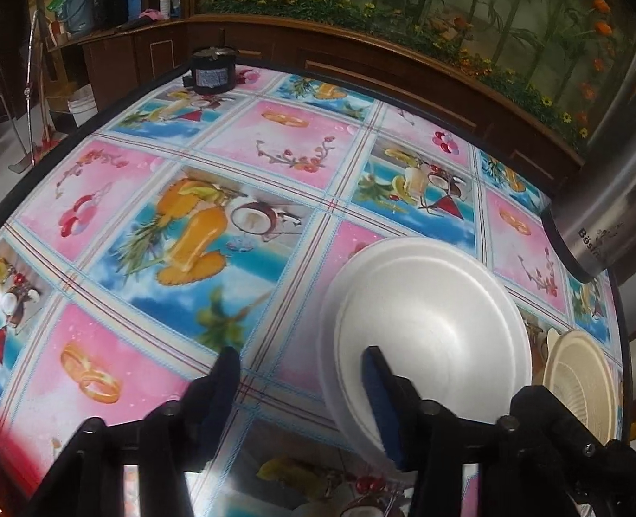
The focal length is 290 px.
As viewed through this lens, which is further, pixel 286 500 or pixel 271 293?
pixel 271 293

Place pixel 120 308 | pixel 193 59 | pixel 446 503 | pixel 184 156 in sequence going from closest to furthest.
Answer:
pixel 446 503 → pixel 120 308 → pixel 184 156 → pixel 193 59

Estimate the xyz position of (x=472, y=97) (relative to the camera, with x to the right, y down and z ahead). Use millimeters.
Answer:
(558, -582, 794)

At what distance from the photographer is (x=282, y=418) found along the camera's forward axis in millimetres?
133

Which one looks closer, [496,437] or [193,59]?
[496,437]

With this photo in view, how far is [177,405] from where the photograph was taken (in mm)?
71

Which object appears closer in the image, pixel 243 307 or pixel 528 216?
pixel 243 307

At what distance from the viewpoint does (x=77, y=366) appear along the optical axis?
0.388 feet

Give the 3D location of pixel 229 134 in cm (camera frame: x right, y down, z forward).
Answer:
(-8.6, -12.5, 25.8)

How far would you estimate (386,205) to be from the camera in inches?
9.38

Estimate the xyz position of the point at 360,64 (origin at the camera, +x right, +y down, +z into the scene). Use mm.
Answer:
(163, -697, 847)

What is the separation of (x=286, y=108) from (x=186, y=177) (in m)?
0.157

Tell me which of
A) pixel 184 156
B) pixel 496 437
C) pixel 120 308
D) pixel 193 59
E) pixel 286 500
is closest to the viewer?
pixel 496 437

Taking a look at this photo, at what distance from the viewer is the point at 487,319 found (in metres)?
0.151

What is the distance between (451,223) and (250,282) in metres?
0.188

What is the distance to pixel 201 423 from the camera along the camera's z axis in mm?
67

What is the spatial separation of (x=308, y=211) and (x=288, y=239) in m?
0.031

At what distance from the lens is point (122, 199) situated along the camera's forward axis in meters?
0.192

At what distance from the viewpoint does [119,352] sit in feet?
0.431

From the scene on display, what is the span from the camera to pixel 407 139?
1.023 feet

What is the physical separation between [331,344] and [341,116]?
0.287m

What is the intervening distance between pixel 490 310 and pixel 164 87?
45.5 cm

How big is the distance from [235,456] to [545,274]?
334 mm
